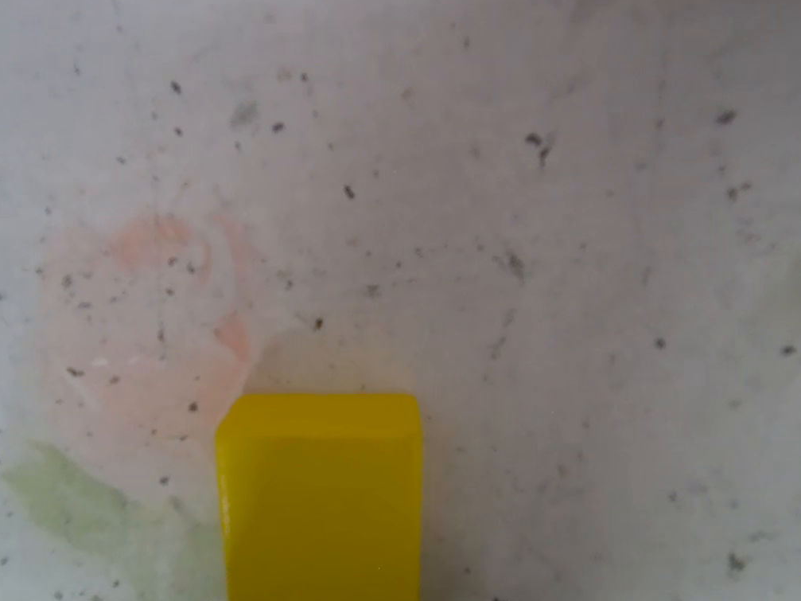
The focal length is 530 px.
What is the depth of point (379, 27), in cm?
7.6
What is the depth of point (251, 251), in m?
0.09
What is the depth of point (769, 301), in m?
0.08
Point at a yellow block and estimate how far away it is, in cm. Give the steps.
Location: (317, 457)
Endpoints: (228, 587), (418, 587)
Apparent size = 418 - 228 = 190 px
Real size ≈ 2.9 cm
Depth = focal length * real size / apparent size = 530 * 2.9 / 190 = 8.1 cm
